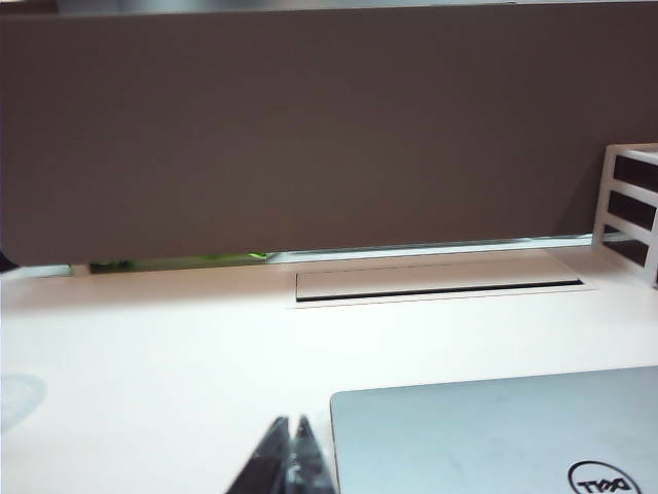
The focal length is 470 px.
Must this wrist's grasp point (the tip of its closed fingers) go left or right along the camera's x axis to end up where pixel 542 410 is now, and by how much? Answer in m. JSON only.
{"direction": "right", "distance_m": 0.163}

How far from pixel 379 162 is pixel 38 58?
45.0 centimetres

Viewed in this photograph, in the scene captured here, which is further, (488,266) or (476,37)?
(488,266)

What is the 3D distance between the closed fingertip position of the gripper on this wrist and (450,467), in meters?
0.248

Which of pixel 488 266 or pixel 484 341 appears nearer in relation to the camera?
pixel 484 341

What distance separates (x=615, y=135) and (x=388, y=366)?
48.8 centimetres

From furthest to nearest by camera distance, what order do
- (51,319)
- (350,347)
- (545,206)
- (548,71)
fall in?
(545,206)
(548,71)
(51,319)
(350,347)

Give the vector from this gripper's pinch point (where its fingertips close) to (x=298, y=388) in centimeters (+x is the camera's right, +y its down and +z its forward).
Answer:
(-2.6, 8.9, 32.7)

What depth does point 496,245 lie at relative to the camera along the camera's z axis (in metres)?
0.754

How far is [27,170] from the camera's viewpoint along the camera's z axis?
0.628 meters

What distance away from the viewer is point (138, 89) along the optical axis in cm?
59.8

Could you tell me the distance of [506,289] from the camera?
1.967 feet

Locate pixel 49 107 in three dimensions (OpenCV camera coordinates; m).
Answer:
(-0.368, -0.180, 0.599)

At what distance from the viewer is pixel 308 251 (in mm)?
754

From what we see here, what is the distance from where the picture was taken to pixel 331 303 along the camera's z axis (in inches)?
22.88

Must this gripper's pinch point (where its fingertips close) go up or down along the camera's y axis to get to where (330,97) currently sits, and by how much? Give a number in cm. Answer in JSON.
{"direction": "up", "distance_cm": 23.8}

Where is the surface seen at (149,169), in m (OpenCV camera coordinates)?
(-0.256, -0.108, 0.639)

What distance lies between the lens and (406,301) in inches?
22.73

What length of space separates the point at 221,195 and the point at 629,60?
58.2 centimetres

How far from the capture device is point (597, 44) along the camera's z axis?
61.4 cm

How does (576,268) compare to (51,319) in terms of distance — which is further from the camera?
(576,268)

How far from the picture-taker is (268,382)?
432 mm

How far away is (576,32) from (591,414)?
494mm

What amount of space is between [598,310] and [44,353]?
0.611 m

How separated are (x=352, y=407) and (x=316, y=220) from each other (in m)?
0.365

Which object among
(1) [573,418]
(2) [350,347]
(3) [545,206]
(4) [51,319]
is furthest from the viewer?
(3) [545,206]

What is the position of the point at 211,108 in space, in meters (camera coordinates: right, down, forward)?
(-0.166, -0.183, 0.614)
